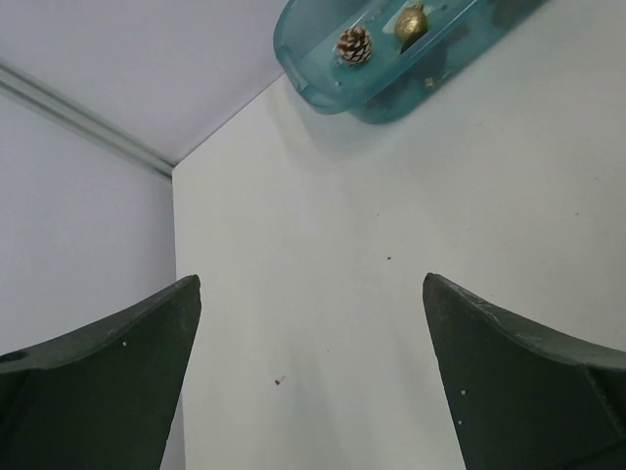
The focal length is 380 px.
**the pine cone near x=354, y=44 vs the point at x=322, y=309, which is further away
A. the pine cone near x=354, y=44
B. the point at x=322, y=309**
A. the pine cone near x=354, y=44

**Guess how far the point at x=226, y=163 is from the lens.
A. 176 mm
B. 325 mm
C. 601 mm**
C. 601 mm

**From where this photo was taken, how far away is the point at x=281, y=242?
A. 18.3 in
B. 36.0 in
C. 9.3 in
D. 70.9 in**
A. 18.3 in

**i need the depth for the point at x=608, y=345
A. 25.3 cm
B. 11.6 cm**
A. 25.3 cm

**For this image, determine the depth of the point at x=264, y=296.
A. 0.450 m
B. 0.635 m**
A. 0.450 m

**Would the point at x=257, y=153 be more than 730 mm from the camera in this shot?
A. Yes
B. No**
B. No

